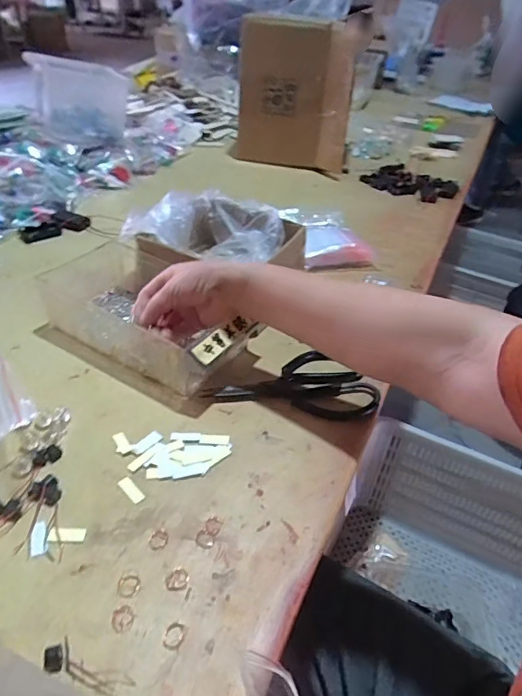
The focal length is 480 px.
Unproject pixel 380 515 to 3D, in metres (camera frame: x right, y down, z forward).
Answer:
(0.309, 0.432, 1.242)

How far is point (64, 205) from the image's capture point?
2.742 ft

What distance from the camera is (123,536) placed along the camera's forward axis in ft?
1.246

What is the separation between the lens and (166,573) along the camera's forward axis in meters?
0.357

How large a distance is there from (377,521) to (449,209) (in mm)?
770

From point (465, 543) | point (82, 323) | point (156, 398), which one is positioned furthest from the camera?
point (465, 543)

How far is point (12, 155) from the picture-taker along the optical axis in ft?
2.821

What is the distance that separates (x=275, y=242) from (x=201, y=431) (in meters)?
0.326

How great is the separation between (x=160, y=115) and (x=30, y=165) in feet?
1.703

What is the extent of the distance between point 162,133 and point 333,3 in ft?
3.089

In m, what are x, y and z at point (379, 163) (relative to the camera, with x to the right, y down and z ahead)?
(0.311, -0.487, 1.271)

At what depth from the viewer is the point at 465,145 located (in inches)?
56.23

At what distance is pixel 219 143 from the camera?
126.8cm

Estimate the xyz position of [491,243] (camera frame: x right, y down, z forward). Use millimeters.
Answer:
(954, -431, 1996)

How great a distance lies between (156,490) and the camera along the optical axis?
16.33 inches

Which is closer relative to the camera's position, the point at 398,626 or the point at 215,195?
the point at 398,626

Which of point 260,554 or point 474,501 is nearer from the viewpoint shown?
point 260,554

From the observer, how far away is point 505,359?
345mm

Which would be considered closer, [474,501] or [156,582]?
[156,582]

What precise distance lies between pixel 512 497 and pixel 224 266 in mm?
916

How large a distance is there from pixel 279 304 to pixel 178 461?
17.2 centimetres

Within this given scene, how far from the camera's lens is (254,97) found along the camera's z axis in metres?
1.075

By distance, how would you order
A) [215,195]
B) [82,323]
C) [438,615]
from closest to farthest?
1. [82,323]
2. [215,195]
3. [438,615]
